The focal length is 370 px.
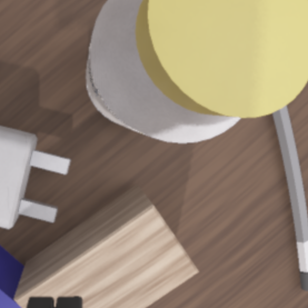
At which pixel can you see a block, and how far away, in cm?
(110,263), 13.5 cm

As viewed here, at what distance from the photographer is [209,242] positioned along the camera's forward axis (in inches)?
7.28

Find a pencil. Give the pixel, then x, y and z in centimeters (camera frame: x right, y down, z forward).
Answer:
(296,197), at (7.4, 2.1, 18.3)

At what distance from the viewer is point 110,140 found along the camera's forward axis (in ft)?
0.554

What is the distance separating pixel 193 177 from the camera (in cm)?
17.9

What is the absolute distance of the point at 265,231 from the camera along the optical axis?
0.626 ft

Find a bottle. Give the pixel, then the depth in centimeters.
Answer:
(201, 42), 5.5 centimeters
